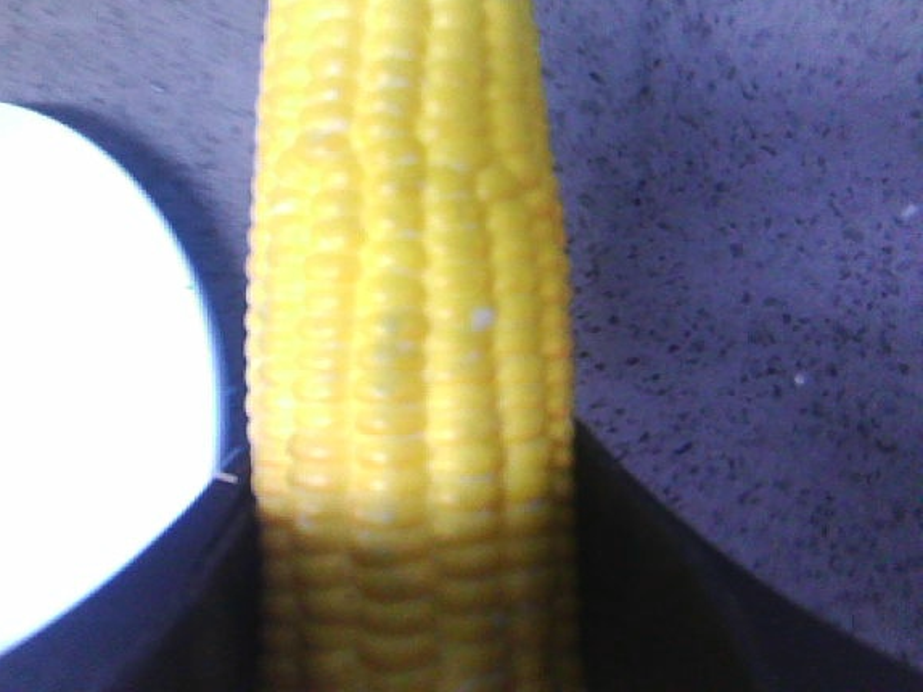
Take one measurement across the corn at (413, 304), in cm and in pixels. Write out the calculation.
Real size ≈ 3.9 cm
Edge pixels: (250, 309), (567, 301)
Size in pixels = √((567 − 250)² + (309 − 301)²) = 317 px
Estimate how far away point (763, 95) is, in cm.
19.2
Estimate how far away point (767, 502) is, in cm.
18.2
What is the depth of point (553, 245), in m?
0.097
